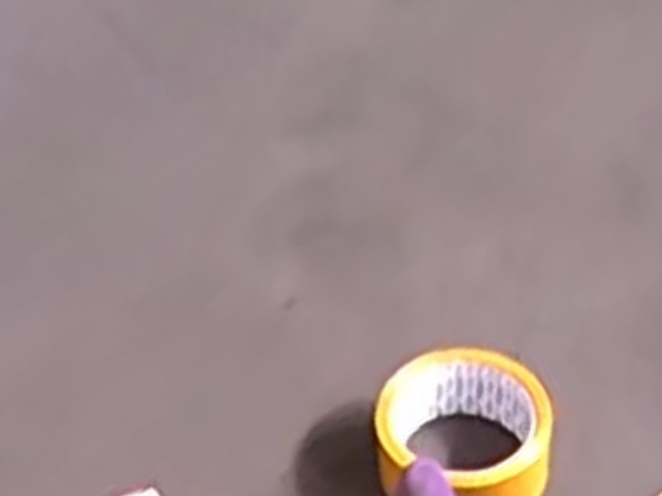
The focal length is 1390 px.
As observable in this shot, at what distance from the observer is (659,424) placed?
0.772 meters

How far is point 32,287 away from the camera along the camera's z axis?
871 mm

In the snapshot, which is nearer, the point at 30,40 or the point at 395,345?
the point at 395,345

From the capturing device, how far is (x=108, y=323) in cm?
84.8

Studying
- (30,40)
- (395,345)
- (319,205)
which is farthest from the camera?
(30,40)

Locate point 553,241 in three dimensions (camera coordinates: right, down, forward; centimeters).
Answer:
(14.2, -0.4, 87.8)

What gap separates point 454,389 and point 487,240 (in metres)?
0.142

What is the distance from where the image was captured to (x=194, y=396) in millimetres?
808

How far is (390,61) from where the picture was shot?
102.2 cm

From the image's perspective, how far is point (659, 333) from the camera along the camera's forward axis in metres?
0.813

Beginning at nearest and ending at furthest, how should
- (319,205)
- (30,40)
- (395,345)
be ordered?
1. (395,345)
2. (319,205)
3. (30,40)

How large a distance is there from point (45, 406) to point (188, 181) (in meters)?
0.195

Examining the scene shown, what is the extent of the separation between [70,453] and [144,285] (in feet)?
0.415

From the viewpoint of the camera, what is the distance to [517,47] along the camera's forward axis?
3.353 feet

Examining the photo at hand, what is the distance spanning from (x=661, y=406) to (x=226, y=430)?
0.819 ft

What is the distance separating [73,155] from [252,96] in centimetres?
13.4

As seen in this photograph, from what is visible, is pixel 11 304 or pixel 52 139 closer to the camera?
pixel 11 304

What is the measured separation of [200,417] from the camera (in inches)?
31.45

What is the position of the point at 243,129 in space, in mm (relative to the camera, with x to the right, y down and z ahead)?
(-60, -81, 972)

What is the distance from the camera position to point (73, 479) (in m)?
0.771

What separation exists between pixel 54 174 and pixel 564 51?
0.373 metres

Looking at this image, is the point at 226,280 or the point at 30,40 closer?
the point at 226,280

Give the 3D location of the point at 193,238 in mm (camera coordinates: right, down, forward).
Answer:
(-87, -6, 895)
